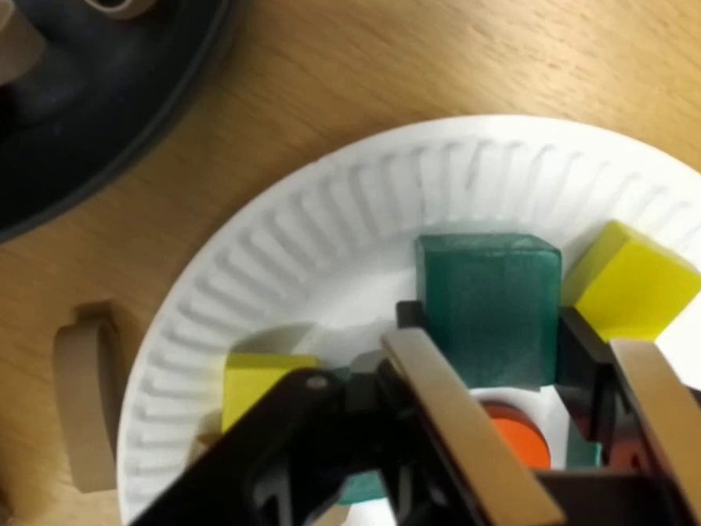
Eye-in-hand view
**What's the camera's distance to the green block at (491, 304)?**
Depth: 15.2 cm.

**Give me the direct distance from the yellow block at (637, 288) to the plate at (484, 163).**
approx 5.7 cm

**Can you measure the green block at (491, 304) to pixel (211, 296)?**
About 8.1 cm, straight-line.

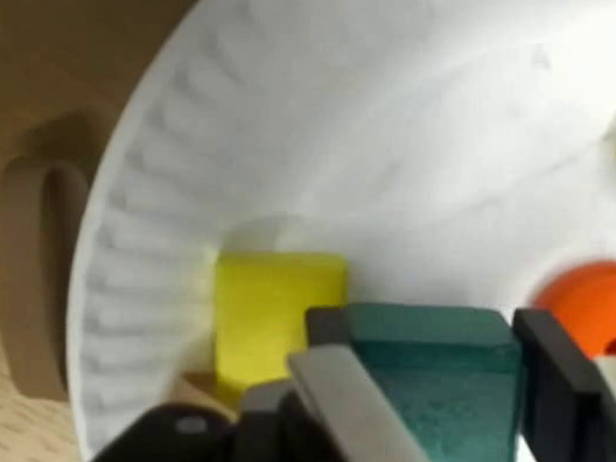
**What's the camera's distance to pixel (135, 98)?**
Depth: 16.3 cm.

**Give me the direct distance from the yellow cube at (273, 308) to the white paper plate at (414, 121).**
approx 4.9 cm

**Can you measure pixel (126, 261) to the teal block at (442, 427)?**
About 7.1 cm, straight-line.

